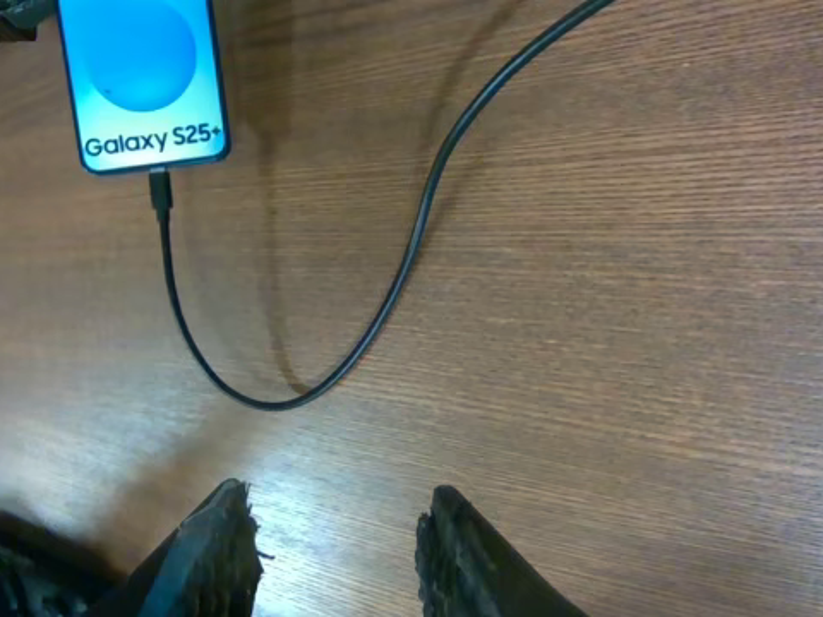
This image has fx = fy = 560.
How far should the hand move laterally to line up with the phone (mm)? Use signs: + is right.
-96
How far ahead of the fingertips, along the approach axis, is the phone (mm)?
217
